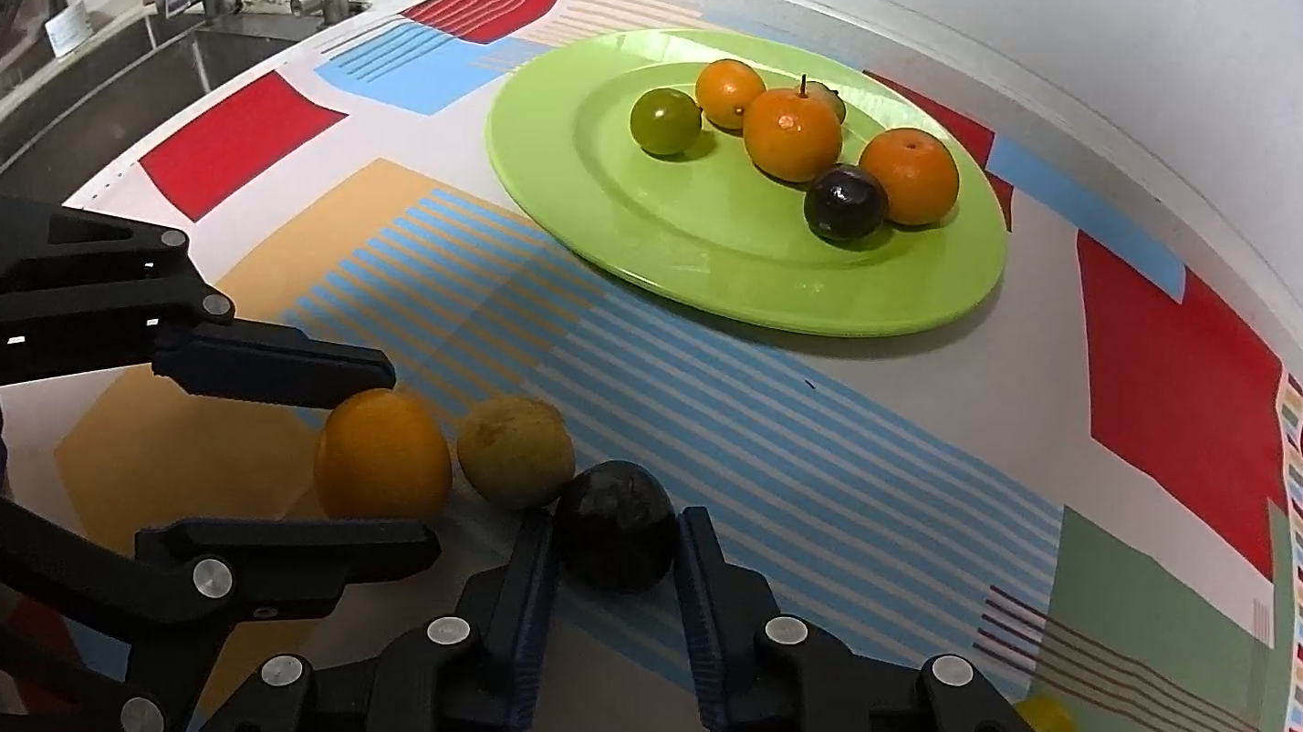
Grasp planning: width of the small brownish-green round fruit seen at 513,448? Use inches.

Approximately 1.0 in.

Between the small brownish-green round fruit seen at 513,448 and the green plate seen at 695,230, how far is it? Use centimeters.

Around 10.9 cm.

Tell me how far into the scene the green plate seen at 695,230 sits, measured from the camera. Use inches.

Looks like 7.4 in.

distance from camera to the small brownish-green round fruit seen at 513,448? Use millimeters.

About 114 mm.

